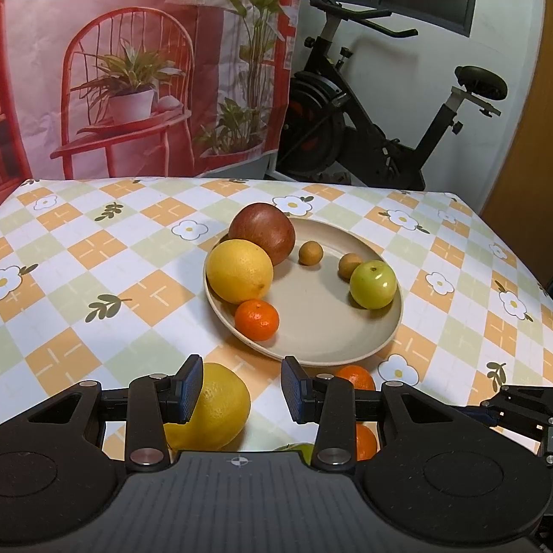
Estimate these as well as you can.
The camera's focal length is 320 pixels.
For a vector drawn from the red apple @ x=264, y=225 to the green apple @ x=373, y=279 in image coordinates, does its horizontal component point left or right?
right
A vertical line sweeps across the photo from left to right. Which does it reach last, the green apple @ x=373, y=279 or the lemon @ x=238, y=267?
the green apple
